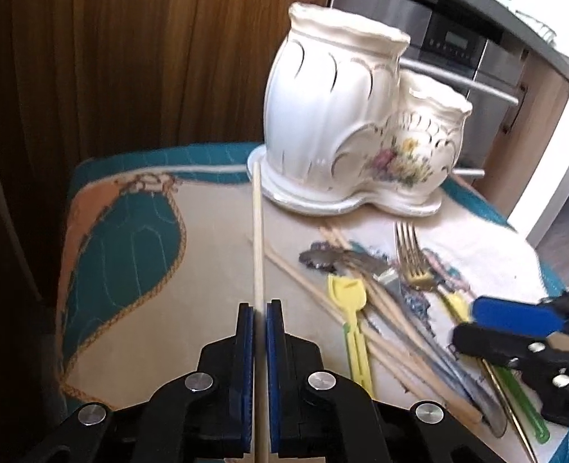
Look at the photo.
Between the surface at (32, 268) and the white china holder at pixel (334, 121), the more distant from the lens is the surface at (32, 268).
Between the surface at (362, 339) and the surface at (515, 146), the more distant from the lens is the surface at (515, 146).
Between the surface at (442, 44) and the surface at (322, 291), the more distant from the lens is the surface at (442, 44).
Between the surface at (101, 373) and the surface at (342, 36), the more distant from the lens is the surface at (342, 36).
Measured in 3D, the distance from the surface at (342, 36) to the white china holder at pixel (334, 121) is 5 cm.
